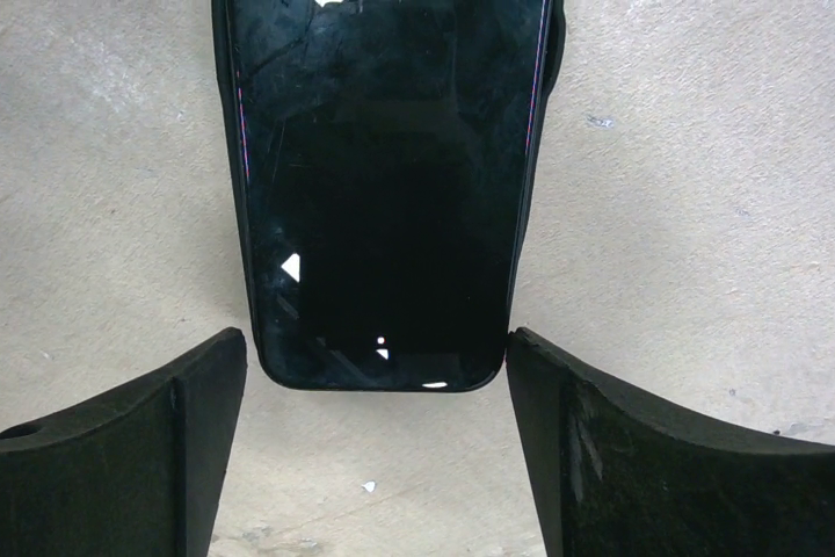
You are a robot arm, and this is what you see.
How far is the black phone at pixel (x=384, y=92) from where the fingertips are? Answer in m. Round it. Just the number.
0.07
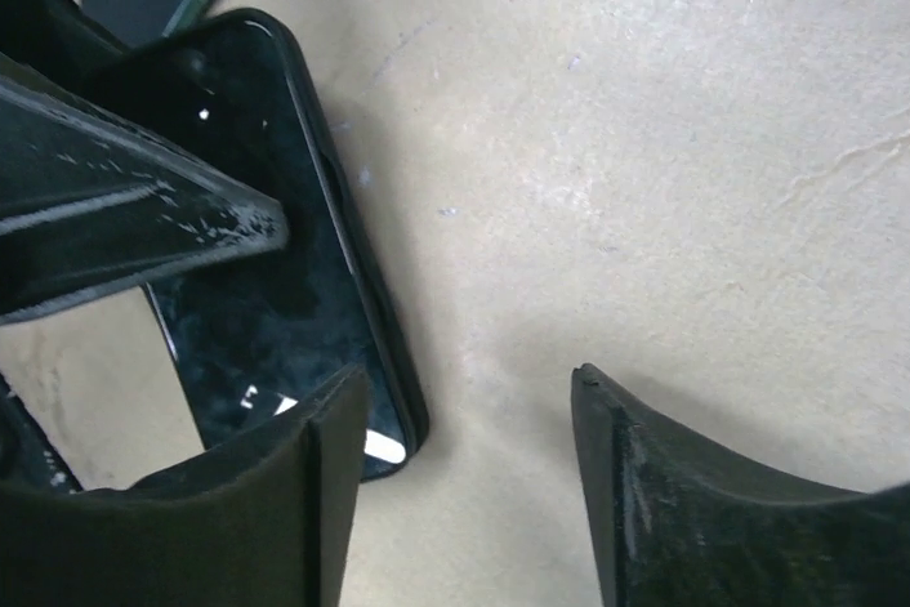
How far is the black phone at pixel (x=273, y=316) from where the fingertips are? Answer in m. Round it. Just the number.
0.07
